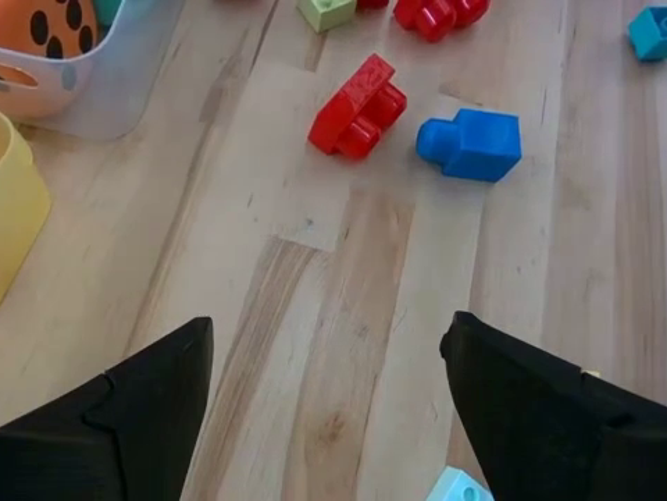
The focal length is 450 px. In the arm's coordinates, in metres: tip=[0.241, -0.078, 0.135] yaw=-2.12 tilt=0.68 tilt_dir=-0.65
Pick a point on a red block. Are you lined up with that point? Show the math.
Red block: pixel (363, 109)
Spot straight below the gripper: (283, 374)
Offset right in the picture: about 0.049 m
Offset up in the picture: about 0.163 m
Picture right, in the arm's axes = (cos(yaw), sin(yaw)) = (cos(-2.12), sin(-2.12)) = (-0.522, -0.853)
Picture up, in the arm's axes = (-sin(yaw), cos(yaw)) = (0.853, -0.522)
Move = offset right * picture right + offset up * picture up = 0.049 * (-0.522, -0.853) + 0.163 * (0.853, -0.522) = (0.113, -0.127) m
Target = tip + move = (0.241, -0.078) + (0.113, -0.127) = (0.354, -0.205) m
Distance to move = sqrt(0.113^2 + (-0.127)^2) = 0.170 m
Lined up (within 0.02 m)? 0.170 >= 0.02, so no
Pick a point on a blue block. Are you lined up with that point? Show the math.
Blue block: pixel (471, 144)
Spot straight below the gripper: (283, 374)
Offset right in the picture: about 0.113 m
Offset up in the picture: about 0.134 m
Picture right, in the arm's axes = (cos(yaw), sin(yaw)) = (cos(-2.12), sin(-2.12)) = (-0.522, -0.853)
Picture up, in the arm's axes = (-sin(yaw), cos(yaw)) = (0.853, -0.522)
Move = offset right * picture right + offset up * picture up = 0.113 * (-0.522, -0.853) + 0.134 * (0.853, -0.522) = (0.055, -0.166) m
Target = tip + move = (0.241, -0.078) + (0.055, -0.166) = (0.296, -0.244) m
Distance to move = sqrt(0.055^2 + (-0.166)^2) = 0.175 m
Lined up (within 0.02 m)? 0.175 >= 0.02, so no
